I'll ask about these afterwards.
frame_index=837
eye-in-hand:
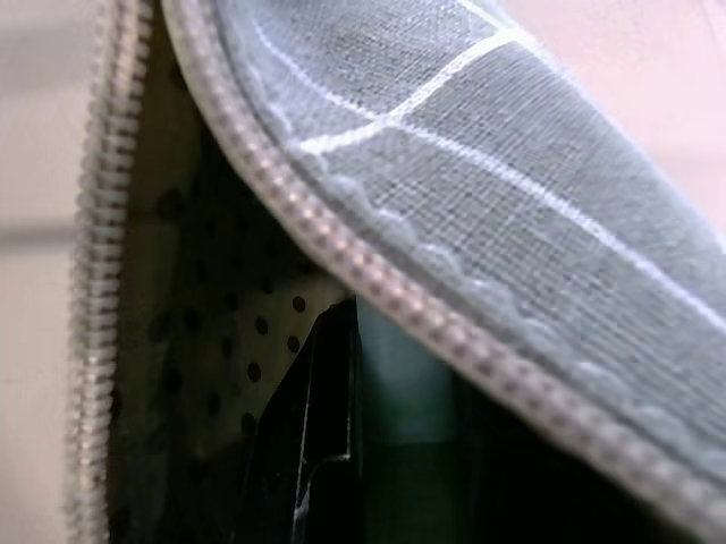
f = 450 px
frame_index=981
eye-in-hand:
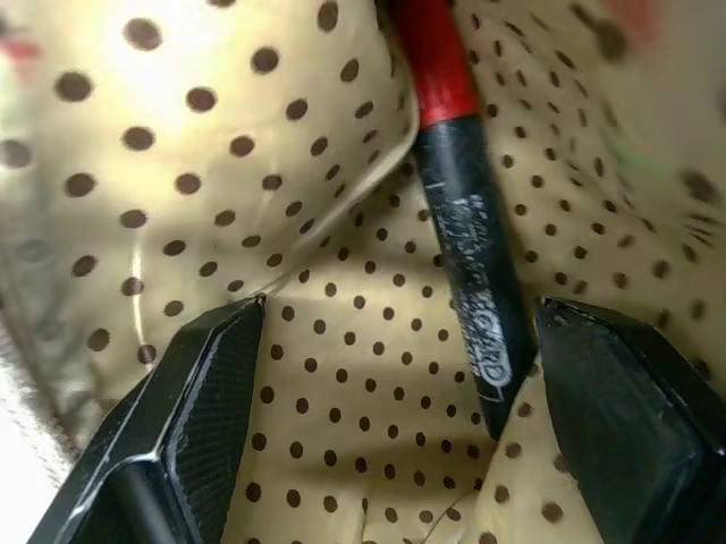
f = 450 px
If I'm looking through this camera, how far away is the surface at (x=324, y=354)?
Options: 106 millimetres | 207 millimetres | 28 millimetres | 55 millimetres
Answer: 106 millimetres
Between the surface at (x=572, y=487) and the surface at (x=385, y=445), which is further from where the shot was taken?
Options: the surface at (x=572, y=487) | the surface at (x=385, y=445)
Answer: the surface at (x=385, y=445)
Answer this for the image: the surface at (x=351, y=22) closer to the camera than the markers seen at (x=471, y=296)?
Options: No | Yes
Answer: Yes
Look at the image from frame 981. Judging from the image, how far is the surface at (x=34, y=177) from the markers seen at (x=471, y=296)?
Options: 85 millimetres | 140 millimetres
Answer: 85 millimetres
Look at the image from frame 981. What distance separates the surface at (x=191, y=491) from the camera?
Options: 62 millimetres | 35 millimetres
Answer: 62 millimetres
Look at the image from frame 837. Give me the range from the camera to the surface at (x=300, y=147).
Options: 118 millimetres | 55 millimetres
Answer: 55 millimetres
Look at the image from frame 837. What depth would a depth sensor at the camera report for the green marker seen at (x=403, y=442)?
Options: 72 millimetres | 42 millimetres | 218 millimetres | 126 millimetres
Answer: 72 millimetres
